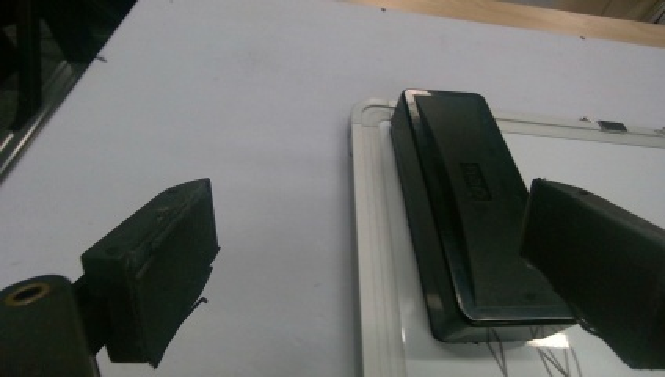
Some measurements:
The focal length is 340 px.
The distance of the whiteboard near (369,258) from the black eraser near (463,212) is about 4.6 centimeters.
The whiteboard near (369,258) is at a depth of 15.7 centimeters.
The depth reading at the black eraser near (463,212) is 14.3 centimeters.
